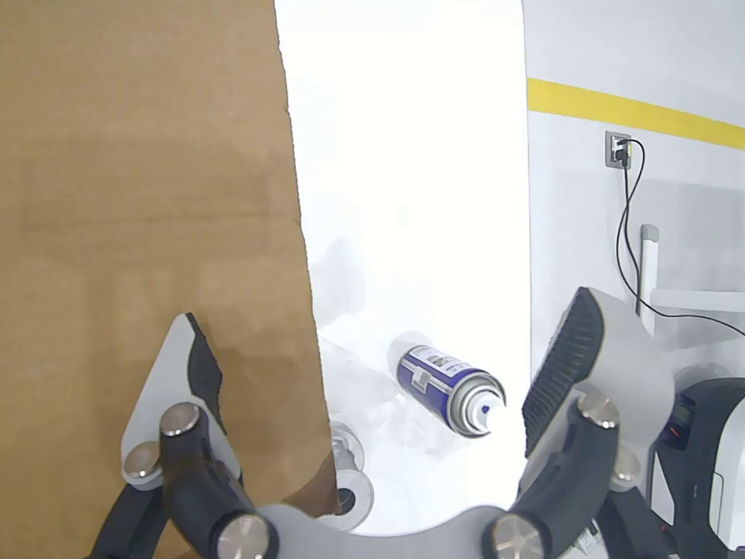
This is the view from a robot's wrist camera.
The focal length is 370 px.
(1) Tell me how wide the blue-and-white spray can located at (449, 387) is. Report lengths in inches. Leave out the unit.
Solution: 1.7
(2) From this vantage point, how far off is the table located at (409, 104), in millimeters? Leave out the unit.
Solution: 301
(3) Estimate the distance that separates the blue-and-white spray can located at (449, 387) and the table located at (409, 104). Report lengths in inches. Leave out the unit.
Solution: 8.9
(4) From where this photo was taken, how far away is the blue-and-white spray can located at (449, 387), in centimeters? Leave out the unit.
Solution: 23.3
